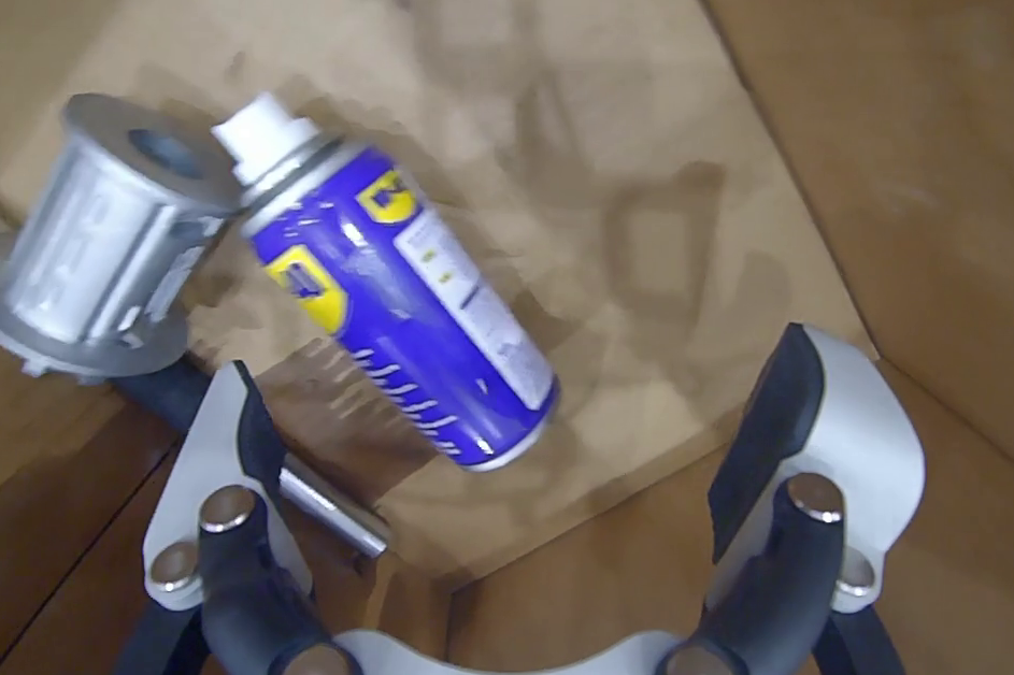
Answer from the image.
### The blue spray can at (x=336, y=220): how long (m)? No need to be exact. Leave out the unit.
0.12

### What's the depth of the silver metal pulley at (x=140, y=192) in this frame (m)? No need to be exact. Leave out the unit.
0.12

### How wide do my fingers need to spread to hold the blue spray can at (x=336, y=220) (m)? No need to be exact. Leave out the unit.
0.04

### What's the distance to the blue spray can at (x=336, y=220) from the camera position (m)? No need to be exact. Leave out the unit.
0.13

